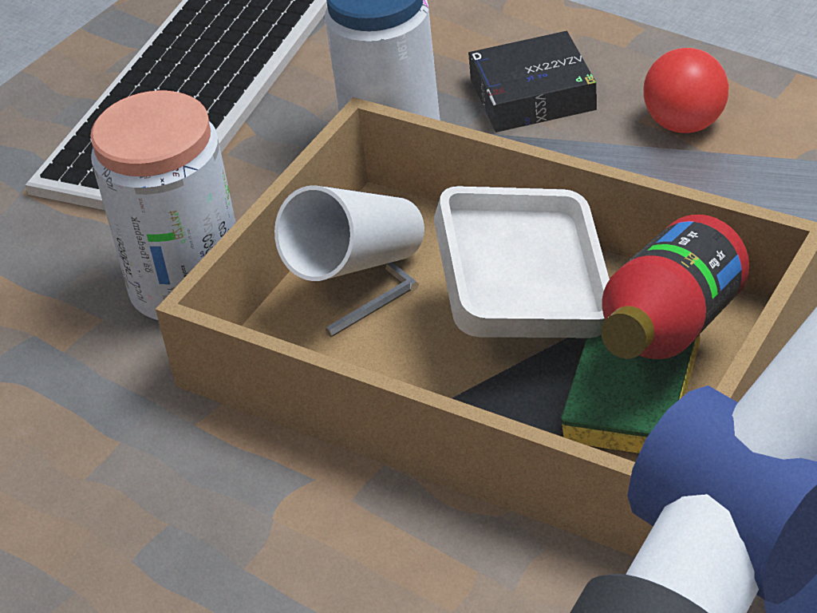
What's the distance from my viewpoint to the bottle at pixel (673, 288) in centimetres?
About 108.2 centimeters from the camera.

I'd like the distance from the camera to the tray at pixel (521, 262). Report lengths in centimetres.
119.9 centimeters or so.

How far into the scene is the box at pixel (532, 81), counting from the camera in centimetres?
The box at pixel (532, 81) sits about 140.7 centimeters away.

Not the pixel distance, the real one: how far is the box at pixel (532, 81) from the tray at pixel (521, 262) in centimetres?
Around 25.8 centimeters, point to point.

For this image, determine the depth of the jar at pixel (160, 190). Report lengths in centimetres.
Its depth is about 118.6 centimeters.

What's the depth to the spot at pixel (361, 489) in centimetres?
114.2 centimeters from the camera.

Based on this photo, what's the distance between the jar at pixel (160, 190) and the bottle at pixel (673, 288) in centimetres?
About 35.7 centimeters apart.

